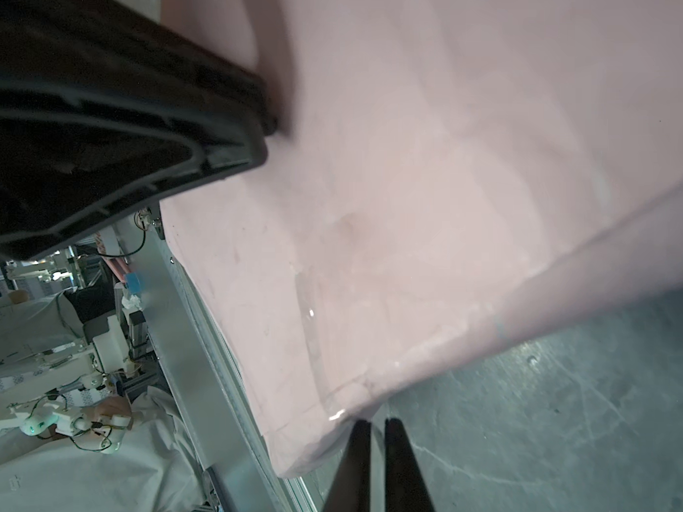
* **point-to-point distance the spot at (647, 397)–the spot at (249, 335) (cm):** 13.6
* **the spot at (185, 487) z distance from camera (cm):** 94.1
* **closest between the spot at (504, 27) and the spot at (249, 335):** spot at (504, 27)
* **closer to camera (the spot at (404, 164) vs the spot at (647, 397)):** spot at (404, 164)
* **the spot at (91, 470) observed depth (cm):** 84.8
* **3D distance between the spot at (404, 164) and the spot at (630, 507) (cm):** 15.1
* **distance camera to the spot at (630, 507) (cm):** 11.1
